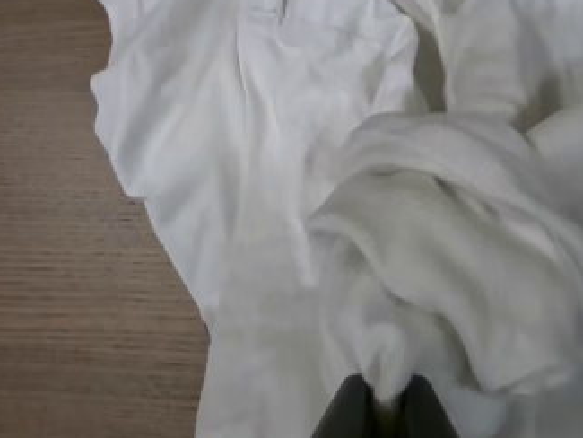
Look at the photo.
**Question:** Tell me the distance from the viewpoint to the spot at pixel (63, 137). In inches, please.
**Answer:** 10.0 in

**Question:** please estimate depth for the spot at pixel (223, 20)
In inches, please.
**Answer:** 9.2 in

**Question:** Now find how far the spot at pixel (99, 183) is from the spot at pixel (223, 20). In inches, please.
**Answer:** 3.2 in

